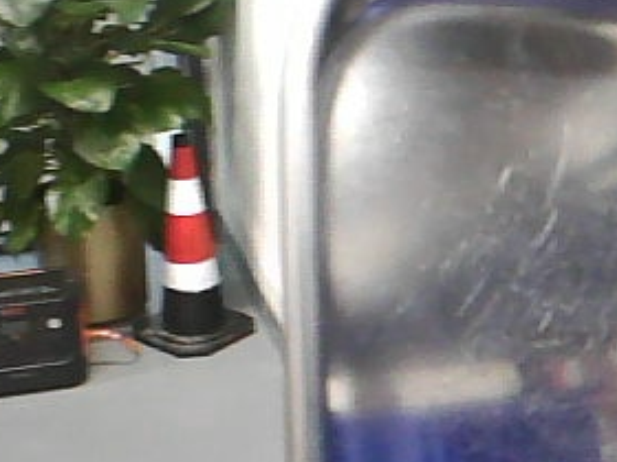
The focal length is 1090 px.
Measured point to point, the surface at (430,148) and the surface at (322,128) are 3 centimetres apart.
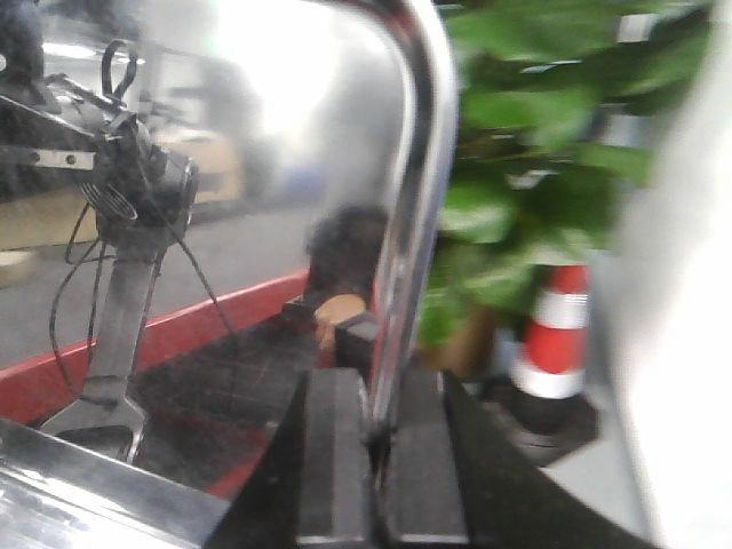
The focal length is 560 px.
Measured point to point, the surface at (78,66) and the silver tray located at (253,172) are 6 centimetres apart.
